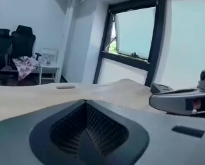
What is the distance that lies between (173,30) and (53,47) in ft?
7.68

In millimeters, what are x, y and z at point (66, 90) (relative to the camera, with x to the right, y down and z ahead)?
(-193, 47, 530)

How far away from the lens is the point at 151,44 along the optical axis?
3.493 feet

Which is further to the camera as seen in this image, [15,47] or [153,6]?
[15,47]

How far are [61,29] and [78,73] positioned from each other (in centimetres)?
126.3

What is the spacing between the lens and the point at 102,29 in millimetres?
1509

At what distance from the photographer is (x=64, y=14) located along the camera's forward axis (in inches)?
74.56

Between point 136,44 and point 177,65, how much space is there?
70.7cm

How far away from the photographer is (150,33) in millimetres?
1203

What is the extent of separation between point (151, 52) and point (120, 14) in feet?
3.10

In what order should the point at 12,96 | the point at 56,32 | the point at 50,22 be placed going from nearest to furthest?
1. the point at 12,96
2. the point at 50,22
3. the point at 56,32

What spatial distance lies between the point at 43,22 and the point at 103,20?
1.41m

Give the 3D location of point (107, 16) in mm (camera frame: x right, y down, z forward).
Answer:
(113, -1120, 1454)

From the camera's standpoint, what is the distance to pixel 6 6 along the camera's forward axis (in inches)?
39.12

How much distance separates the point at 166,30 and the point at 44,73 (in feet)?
8.38

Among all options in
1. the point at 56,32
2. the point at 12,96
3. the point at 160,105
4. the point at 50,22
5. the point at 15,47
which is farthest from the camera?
the point at 56,32

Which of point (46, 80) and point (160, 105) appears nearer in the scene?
point (160, 105)

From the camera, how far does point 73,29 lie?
1.93 m

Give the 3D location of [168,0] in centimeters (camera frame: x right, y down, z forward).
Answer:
(83.5, -86.8, 79.6)

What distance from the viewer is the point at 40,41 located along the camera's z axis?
5.923 ft

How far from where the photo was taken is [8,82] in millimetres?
1420

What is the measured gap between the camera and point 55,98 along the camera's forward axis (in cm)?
42.6
